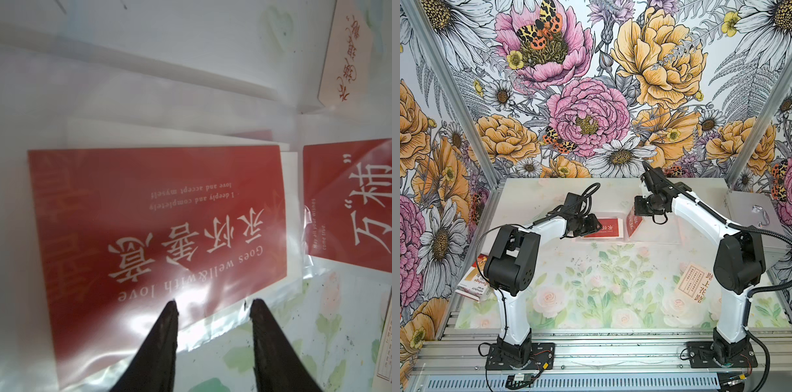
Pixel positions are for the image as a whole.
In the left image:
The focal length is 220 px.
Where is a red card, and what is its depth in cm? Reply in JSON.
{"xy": [159, 216], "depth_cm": 11.4}
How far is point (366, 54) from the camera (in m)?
0.29
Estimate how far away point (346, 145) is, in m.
0.17
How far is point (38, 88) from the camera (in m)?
0.10
